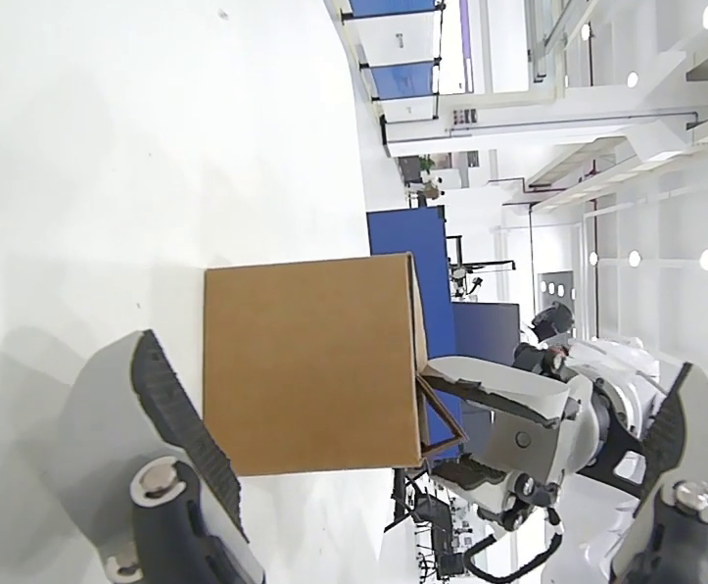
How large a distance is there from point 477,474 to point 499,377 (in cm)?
5.2

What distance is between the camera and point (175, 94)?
19.2 centimetres

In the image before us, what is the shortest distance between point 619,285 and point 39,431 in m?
7.96

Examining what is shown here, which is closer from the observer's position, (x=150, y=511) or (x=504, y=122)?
(x=150, y=511)

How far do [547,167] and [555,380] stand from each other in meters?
7.95

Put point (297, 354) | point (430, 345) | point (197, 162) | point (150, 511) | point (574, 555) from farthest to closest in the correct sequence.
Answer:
point (430, 345), point (574, 555), point (197, 162), point (297, 354), point (150, 511)

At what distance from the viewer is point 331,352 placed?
178mm

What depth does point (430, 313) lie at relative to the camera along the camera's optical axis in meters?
1.09

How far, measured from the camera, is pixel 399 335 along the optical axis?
0.17 m

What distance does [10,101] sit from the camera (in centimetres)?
11.6

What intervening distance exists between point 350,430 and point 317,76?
372 mm

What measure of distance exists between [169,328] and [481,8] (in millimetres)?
7327

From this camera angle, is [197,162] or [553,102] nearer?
[197,162]

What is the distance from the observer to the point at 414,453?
16.3 cm

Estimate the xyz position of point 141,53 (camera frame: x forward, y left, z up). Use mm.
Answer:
(171, 69, 77)

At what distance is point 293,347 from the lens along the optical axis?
0.18m

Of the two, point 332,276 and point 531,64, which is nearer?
point 332,276

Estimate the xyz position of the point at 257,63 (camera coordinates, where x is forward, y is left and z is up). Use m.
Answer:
(0.292, 0.054, 0.130)

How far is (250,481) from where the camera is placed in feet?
0.69

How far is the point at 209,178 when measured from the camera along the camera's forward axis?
21.2 cm

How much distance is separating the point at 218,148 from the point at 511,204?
753.3cm

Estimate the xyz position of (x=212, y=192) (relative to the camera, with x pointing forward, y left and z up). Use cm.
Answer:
(21.4, 5.8, 4.1)

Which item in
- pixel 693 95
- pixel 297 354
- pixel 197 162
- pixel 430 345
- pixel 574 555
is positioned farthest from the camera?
pixel 693 95
